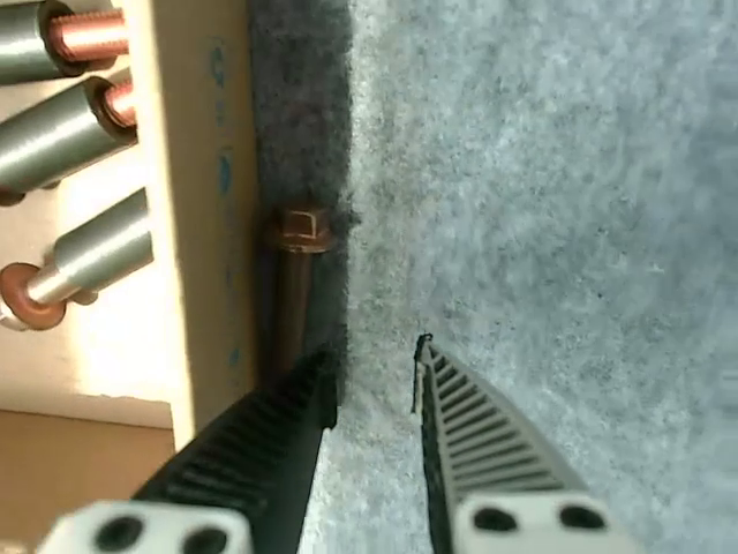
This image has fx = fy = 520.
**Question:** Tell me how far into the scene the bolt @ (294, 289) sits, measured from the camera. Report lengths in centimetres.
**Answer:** I'd say 14.0 cm.

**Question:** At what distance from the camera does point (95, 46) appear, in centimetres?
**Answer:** I'd say 12.1 cm.

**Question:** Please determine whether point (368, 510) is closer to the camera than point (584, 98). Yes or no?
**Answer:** No

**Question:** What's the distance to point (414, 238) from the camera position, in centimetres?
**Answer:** Maybe 14.3 cm.

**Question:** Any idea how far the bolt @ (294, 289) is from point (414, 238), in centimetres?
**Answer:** roughly 3.5 cm

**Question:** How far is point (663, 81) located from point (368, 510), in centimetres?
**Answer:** Just about 15.3 cm.

